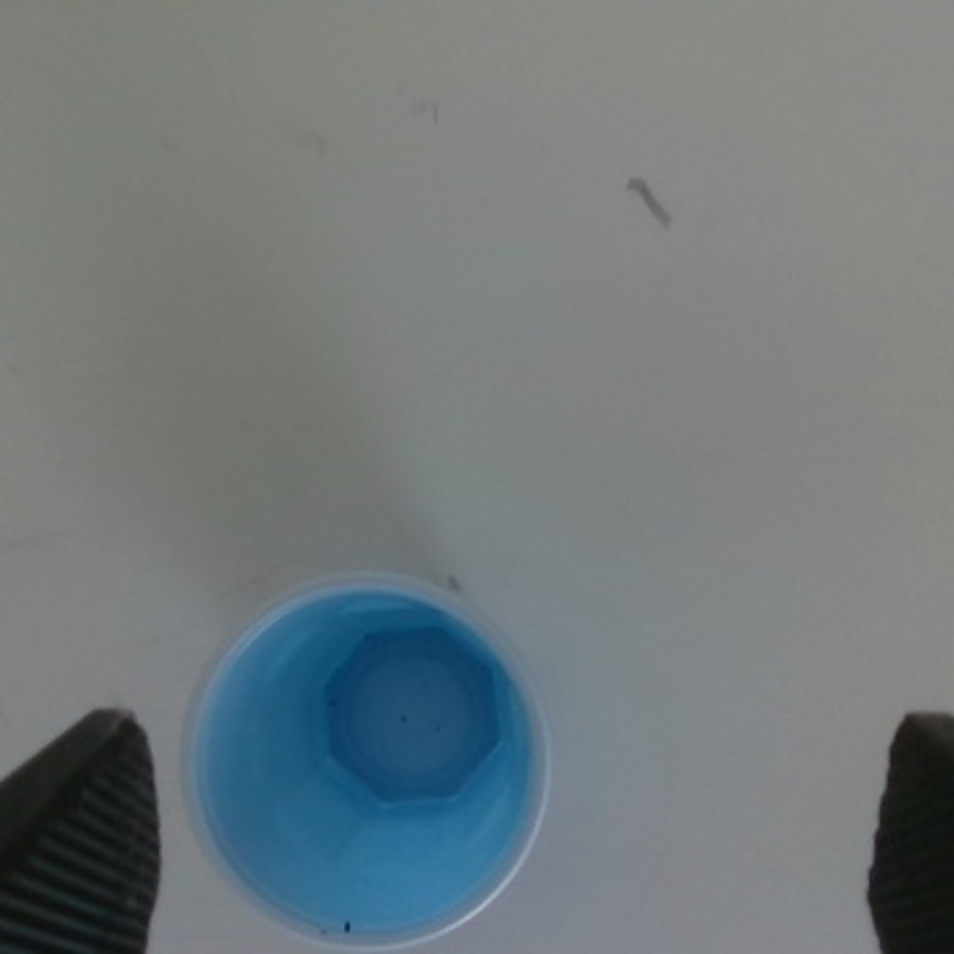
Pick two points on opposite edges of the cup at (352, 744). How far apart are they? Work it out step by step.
Real size ≈ 7.6 cm
Endpoints: (243, 636), (496, 888)
Size in pixels = √((496 - 243)² + (888 - 636)²) = 357 px
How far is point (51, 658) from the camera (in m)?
0.33
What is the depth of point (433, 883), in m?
0.26
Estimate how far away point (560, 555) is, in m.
0.32
